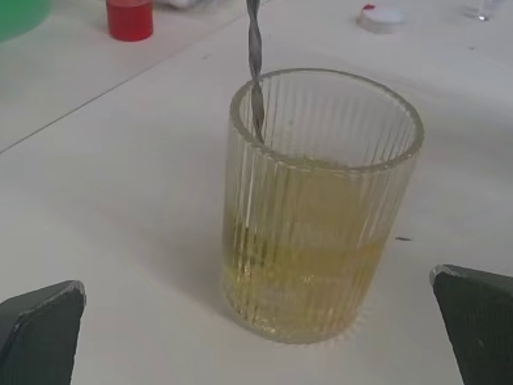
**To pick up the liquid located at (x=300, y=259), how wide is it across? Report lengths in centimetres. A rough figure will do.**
about 6 centimetres

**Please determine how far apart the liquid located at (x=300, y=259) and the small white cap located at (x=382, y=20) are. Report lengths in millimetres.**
about 340 millimetres

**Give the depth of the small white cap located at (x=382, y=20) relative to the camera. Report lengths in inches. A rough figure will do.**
about 17 inches

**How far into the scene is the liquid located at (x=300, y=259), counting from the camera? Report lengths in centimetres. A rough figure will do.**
about 19 centimetres

